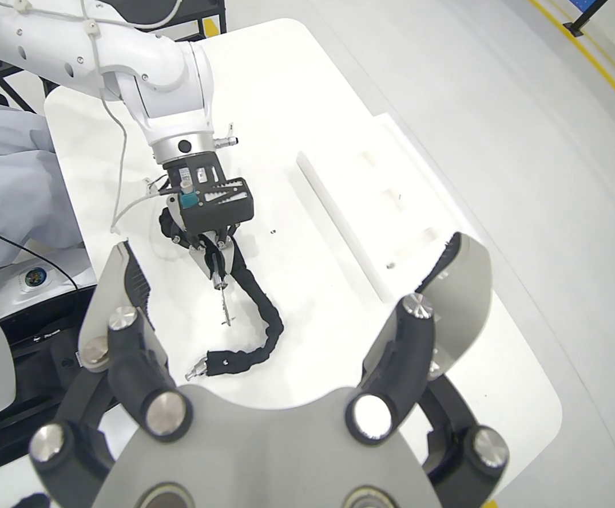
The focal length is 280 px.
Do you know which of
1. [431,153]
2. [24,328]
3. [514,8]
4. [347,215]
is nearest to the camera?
[347,215]

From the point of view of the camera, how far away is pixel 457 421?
0.082 metres

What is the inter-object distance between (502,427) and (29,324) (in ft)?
3.319

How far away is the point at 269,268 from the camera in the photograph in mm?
463

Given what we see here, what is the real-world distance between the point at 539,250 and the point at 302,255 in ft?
4.580

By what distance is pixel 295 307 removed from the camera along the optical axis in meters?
0.458

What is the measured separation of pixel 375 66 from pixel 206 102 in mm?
1549

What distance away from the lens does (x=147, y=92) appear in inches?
9.95

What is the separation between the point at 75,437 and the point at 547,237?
178.5 cm

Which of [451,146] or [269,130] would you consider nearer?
[269,130]

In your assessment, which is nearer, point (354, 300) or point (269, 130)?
point (354, 300)

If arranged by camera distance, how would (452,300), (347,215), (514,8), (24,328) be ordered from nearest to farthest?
1. (452,300)
2. (347,215)
3. (24,328)
4. (514,8)

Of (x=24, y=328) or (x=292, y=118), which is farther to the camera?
(x=24, y=328)

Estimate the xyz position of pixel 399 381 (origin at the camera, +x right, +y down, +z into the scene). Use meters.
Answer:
(0.022, 0.031, 0.072)

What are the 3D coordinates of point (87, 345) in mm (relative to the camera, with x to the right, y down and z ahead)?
(-66, 28, 76)

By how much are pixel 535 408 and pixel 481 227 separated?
0.995m

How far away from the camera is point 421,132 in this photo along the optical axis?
1399 millimetres

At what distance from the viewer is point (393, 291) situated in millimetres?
453

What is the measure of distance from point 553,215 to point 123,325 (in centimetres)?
186.5

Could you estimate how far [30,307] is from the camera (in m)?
0.573

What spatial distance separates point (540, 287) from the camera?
128.4cm

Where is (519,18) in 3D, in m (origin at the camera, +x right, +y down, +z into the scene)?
(1.613, -1.742, 1.845)

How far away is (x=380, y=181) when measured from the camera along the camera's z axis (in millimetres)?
507
